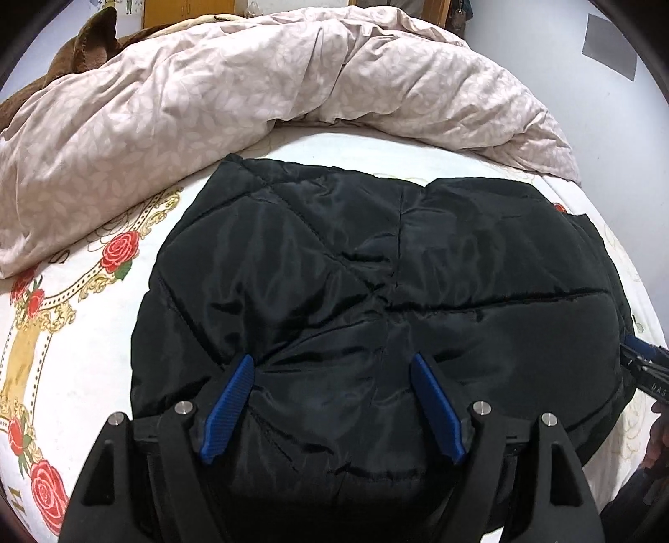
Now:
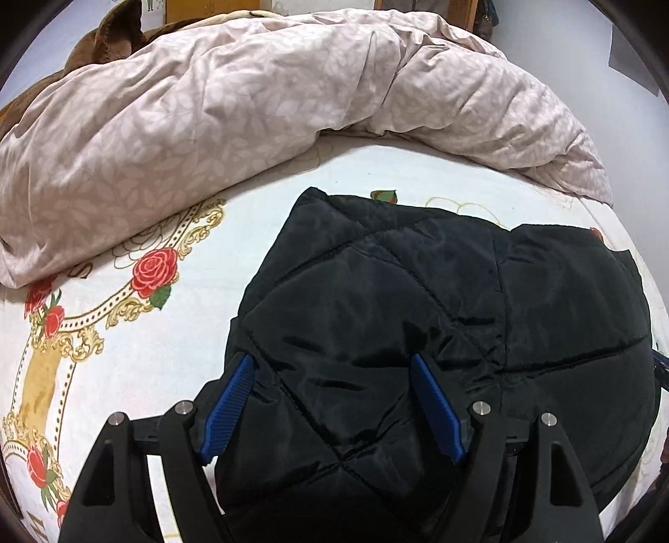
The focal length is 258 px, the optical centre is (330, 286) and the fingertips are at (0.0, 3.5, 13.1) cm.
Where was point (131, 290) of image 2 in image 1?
[100, 268]
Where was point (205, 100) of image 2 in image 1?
[162, 101]
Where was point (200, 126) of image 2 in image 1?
[159, 124]
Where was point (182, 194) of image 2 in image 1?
[145, 183]
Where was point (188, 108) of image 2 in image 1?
[149, 109]
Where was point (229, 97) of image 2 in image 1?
[183, 97]
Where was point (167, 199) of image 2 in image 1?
[132, 188]
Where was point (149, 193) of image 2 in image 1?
[117, 183]
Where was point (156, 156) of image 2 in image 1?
[122, 151]
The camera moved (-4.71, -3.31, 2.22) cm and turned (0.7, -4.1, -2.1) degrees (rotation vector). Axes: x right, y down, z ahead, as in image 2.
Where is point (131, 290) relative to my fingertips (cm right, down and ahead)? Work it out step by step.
Same point in image 1: (100, 268)
Lens distortion: too large to triangulate
Depth by eye: about 20.7 cm
Right of the camera: about -20.6 cm
Down from the camera: about 0.5 cm
Offset = (right, down, depth) - fingertips = (-20.6, 0.5, 20.7) - (0.0, 3.5, 13.1) = (-20.6, -3.0, 7.6) cm
Between the fingers? no
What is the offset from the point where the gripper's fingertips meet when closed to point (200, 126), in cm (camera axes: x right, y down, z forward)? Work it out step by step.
Same point in image 1: (159, 124)
Lens distortion: too large to triangulate
Depth by eye: about 20.0 cm
Right of the camera: about -13.2 cm
Down from the camera: about -16.2 cm
Offset = (right, down, depth) - fingertips = (-13.2, -16.2, 20.0) - (0.0, 3.5, 13.1) = (-13.2, -19.7, 6.9) cm
Between the fingers? no
